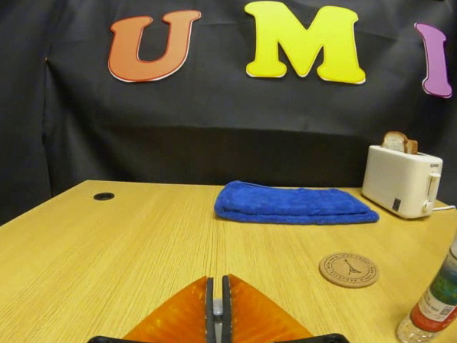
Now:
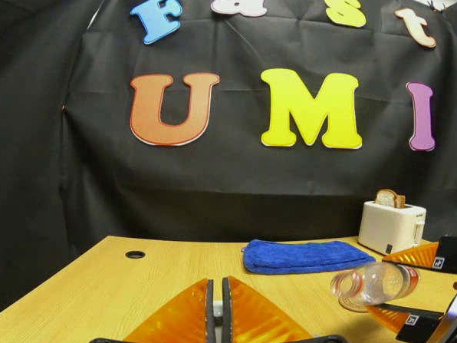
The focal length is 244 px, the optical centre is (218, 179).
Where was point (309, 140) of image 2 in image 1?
[302, 72]
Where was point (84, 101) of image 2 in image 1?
[65, 50]
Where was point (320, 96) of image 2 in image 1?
[313, 27]
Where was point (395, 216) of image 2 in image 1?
[405, 162]
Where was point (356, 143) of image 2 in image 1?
[359, 78]
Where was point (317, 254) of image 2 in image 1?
[305, 201]
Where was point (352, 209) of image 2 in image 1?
[355, 155]
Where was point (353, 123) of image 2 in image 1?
[353, 56]
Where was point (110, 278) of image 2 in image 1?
[66, 218]
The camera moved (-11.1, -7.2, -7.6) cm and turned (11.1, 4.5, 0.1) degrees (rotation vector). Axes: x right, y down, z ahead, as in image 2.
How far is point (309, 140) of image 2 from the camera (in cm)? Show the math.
In image 1: (302, 72)
Lens distortion: too large to triangulate
Estimated depth ~ 73.3 cm
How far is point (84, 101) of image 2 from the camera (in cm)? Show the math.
In image 1: (65, 50)
Lens distortion: too large to triangulate
Estimated depth ~ 76.3 cm
